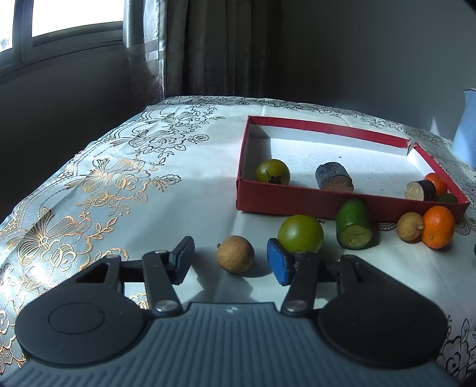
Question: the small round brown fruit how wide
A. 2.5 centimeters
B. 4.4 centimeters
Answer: A

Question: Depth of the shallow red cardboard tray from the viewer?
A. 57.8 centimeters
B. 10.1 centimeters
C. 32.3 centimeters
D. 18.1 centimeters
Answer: D

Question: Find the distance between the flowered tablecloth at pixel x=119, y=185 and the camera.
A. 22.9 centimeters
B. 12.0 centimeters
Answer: A

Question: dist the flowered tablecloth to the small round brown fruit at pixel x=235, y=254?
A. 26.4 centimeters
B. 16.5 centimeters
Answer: B

